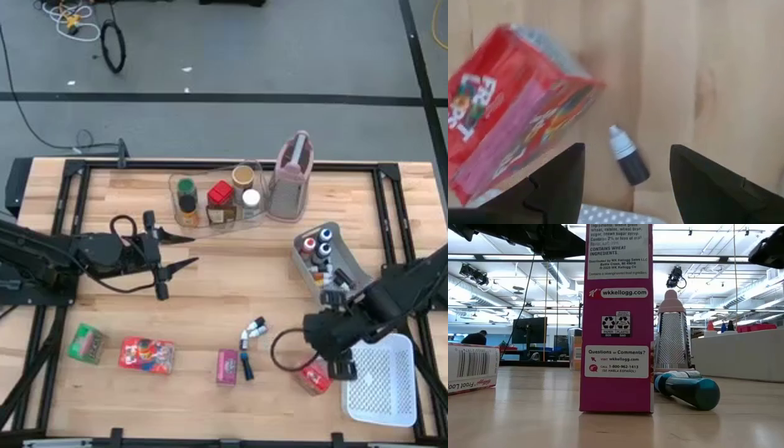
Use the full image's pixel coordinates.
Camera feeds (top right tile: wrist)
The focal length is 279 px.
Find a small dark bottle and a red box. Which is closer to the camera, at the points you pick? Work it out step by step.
Small dark bottle: pixel (628, 156), depth ~ 21.3 cm
Red box: pixel (498, 113), depth ~ 11.4 cm
Comparison: 11.4 < 21.3
Closer to the camera: red box
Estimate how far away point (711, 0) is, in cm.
20.9
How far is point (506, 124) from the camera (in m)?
0.11
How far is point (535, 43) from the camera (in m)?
0.12
